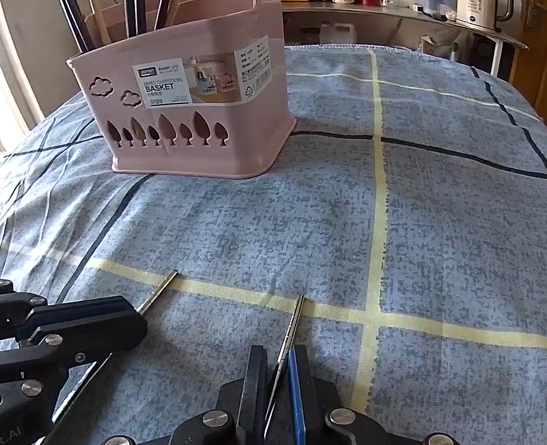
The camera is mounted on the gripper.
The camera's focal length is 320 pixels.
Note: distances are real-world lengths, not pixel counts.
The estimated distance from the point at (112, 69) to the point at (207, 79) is 3 inches.
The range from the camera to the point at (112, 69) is 7 inches.
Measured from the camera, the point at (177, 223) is 7 inches away.
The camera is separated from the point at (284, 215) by 7 inches.
